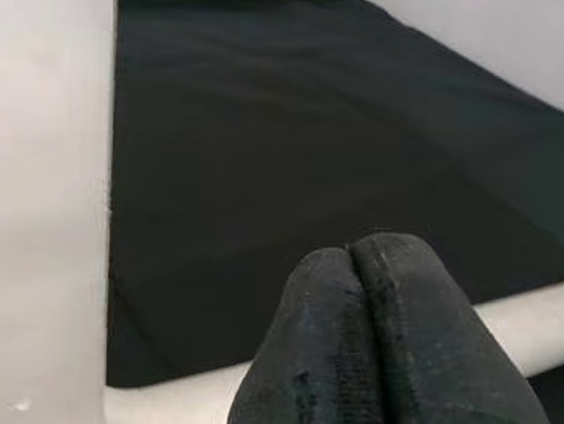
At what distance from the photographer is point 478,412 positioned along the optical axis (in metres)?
0.060

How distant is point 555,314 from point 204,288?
0.151 meters

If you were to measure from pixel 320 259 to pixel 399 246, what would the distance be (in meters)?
0.011

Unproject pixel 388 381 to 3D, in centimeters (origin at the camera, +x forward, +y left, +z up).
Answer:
(6.5, -1.1, -1.8)

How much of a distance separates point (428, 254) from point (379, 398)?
2.8 centimetres

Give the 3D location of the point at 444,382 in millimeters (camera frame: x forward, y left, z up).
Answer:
(62, -16, -17)

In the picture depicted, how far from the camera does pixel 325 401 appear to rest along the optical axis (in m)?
0.062

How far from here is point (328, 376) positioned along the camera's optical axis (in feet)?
0.211

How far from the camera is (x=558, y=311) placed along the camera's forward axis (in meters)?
0.260

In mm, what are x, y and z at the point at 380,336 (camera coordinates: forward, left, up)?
(70, -11, -14)

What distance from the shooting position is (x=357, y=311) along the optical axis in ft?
0.242

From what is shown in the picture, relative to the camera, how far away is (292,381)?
6.5cm

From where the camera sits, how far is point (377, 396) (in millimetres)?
64

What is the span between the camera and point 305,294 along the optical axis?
78 mm

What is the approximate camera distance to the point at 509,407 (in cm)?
6.1
